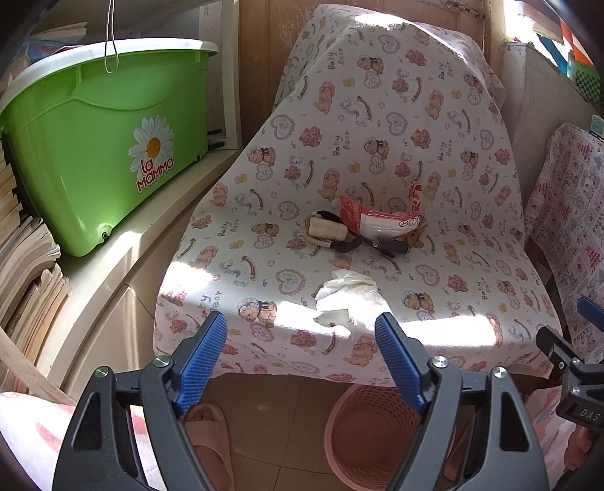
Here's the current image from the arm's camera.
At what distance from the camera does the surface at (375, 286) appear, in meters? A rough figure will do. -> 0.23 m
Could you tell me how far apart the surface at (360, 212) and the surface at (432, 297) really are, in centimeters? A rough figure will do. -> 13 cm
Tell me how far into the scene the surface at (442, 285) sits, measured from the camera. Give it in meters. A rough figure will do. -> 0.24 m
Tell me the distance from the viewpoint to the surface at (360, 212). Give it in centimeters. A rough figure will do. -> 27 cm
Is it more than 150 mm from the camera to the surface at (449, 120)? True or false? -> true
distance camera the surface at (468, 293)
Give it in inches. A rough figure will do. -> 9 in
